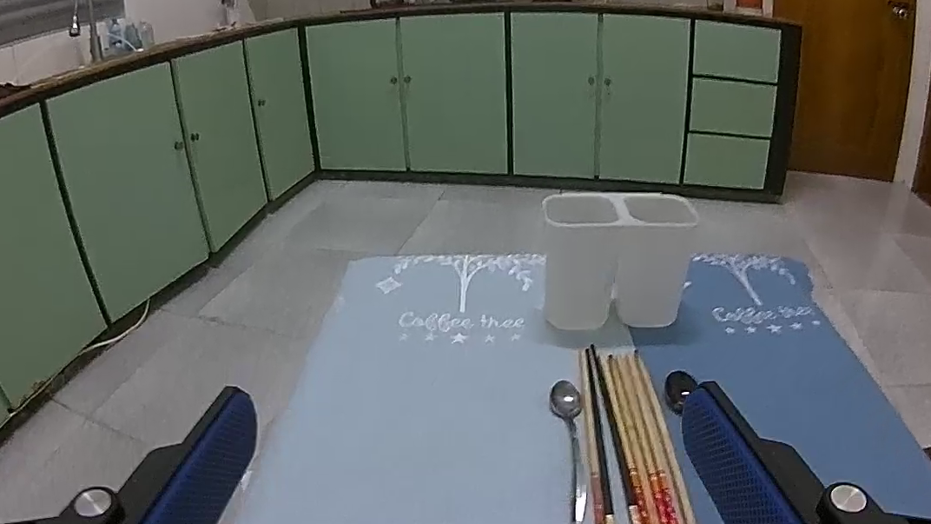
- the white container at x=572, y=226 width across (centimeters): 6.8
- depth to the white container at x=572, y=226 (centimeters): 48.0
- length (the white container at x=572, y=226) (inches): 5.5
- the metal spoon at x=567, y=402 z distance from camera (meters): 0.435
